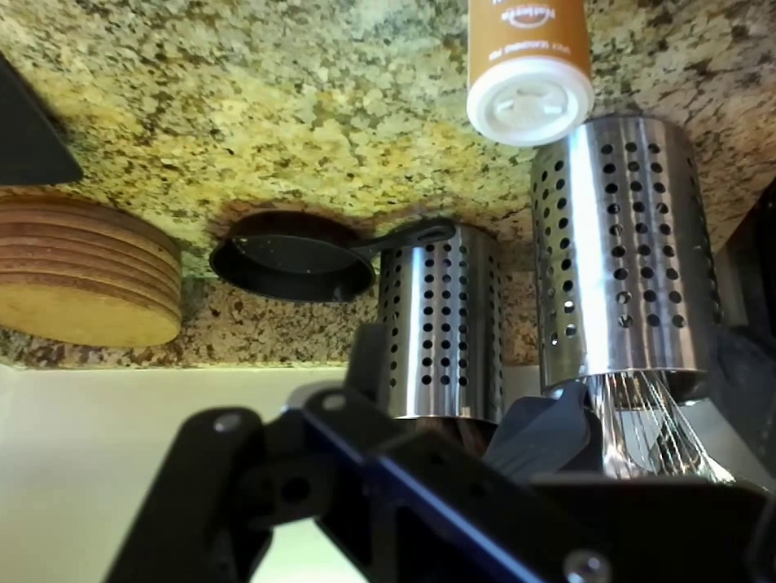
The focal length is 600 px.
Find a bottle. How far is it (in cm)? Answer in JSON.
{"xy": [529, 86], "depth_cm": 23.0}
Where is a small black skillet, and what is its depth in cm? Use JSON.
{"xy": [291, 255], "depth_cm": 60.5}
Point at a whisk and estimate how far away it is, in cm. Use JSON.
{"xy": [652, 445], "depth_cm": 44.3}
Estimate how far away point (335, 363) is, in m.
0.636
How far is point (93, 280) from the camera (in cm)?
51.0
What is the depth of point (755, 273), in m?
0.517
